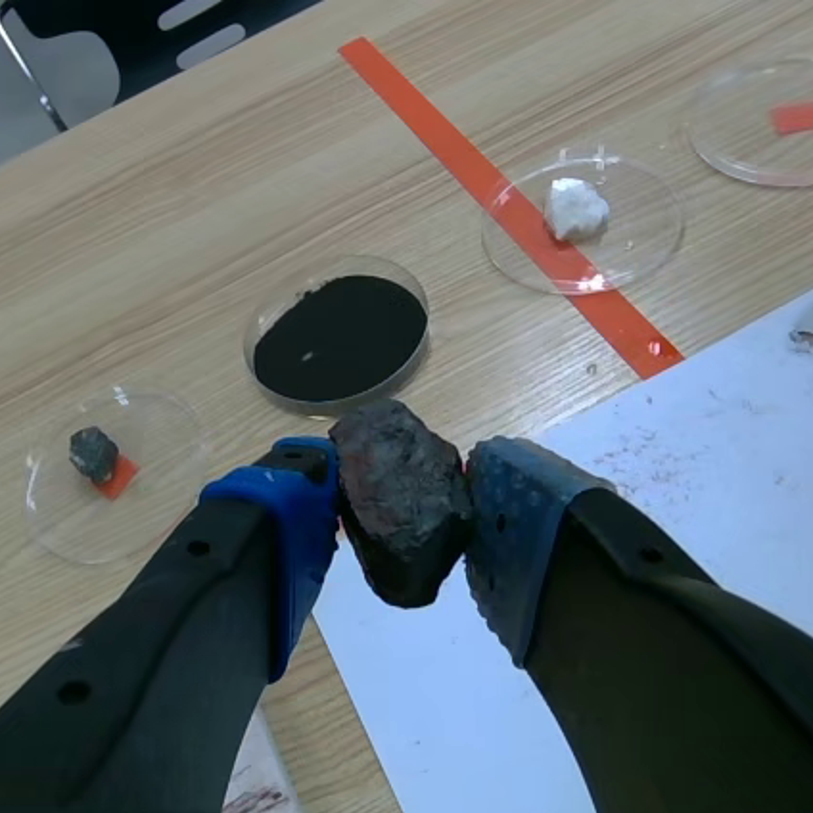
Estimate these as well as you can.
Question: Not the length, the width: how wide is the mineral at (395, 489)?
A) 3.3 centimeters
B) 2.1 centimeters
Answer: B

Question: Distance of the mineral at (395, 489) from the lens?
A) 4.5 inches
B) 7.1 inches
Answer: A

